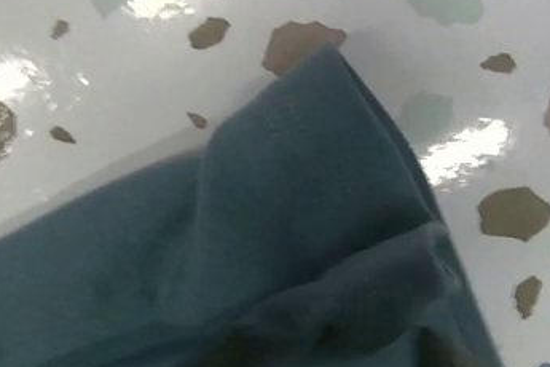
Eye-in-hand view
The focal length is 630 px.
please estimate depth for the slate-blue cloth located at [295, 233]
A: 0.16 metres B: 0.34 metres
A
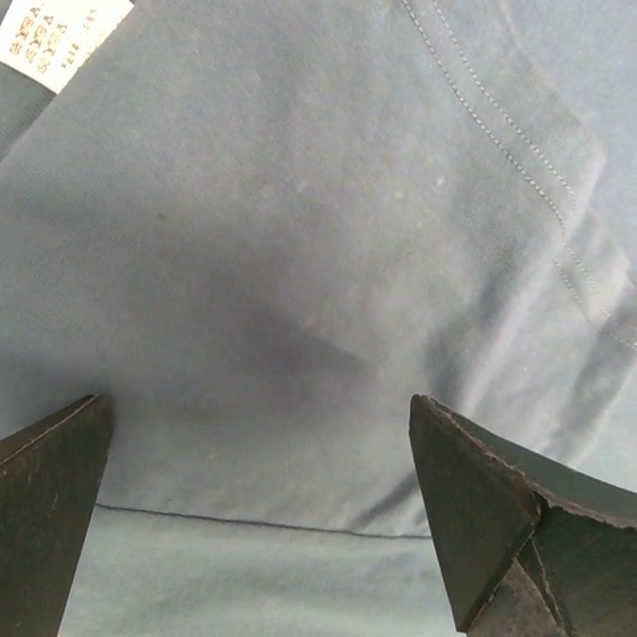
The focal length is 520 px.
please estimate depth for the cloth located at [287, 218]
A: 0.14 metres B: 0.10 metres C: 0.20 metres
A
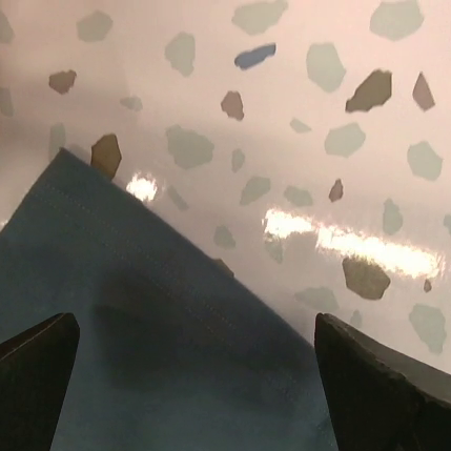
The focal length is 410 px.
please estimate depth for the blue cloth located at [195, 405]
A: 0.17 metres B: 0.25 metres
A
